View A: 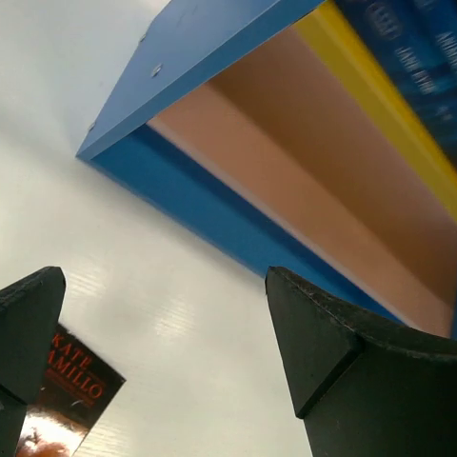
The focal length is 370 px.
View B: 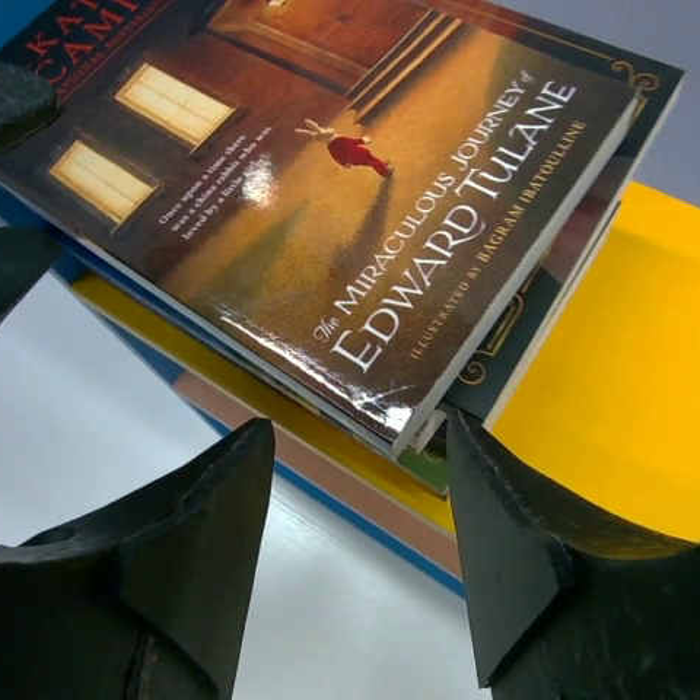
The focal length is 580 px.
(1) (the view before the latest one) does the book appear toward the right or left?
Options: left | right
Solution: right
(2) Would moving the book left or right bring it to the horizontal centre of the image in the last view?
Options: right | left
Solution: right
